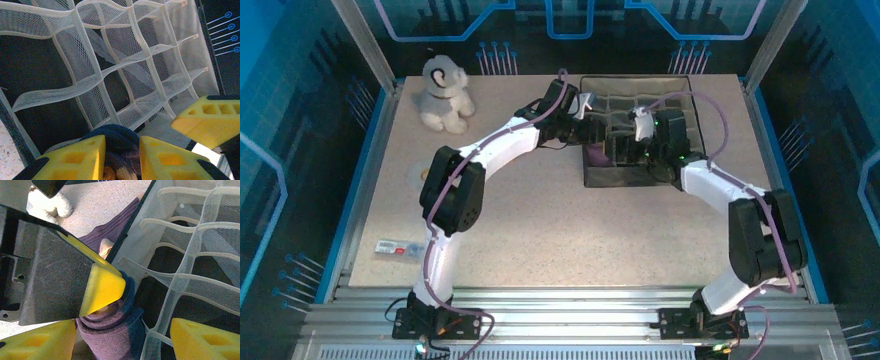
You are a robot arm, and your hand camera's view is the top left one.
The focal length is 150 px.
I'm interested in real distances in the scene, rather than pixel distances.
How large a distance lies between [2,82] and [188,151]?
0.599ft

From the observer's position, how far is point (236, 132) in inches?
4.82

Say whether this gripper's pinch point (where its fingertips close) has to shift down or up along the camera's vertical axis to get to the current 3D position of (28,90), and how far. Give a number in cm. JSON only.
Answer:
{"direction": "up", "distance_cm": 3.3}

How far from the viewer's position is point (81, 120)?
205 millimetres

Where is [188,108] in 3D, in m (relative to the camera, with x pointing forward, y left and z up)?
(0.126, -0.060, -0.016)

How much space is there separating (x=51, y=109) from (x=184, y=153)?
0.163m

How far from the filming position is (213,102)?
0.409ft

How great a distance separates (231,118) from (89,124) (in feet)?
0.537

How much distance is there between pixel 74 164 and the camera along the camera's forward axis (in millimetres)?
59

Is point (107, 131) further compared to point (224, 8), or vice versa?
point (224, 8)

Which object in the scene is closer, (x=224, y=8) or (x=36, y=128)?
(x=36, y=128)

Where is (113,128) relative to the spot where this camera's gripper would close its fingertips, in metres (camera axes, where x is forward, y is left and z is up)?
(-0.001, 0.005, 0.010)

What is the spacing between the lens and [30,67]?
17.2 centimetres

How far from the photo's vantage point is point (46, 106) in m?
0.178

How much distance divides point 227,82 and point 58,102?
55.8 cm

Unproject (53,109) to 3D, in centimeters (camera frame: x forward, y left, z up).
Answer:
(18.3, 8.3, -2.6)

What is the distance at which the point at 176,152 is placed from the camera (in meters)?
0.069

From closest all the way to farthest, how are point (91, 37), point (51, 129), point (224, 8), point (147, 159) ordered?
point (147, 159) < point (51, 129) < point (91, 37) < point (224, 8)

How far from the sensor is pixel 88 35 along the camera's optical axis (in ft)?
0.738

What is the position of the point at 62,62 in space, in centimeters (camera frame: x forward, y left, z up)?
(19.6, 7.7, 3.7)

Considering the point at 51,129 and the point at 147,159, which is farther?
the point at 51,129

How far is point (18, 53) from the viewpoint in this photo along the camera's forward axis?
0.166 m

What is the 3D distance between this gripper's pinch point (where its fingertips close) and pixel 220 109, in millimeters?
92

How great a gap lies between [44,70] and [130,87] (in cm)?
14.3

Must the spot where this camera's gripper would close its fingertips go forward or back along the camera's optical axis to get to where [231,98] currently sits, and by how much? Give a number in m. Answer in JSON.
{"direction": "forward", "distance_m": 0.032}

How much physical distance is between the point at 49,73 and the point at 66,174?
0.152 meters

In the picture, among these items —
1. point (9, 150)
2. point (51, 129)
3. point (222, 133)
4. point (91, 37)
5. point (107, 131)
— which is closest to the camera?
point (107, 131)
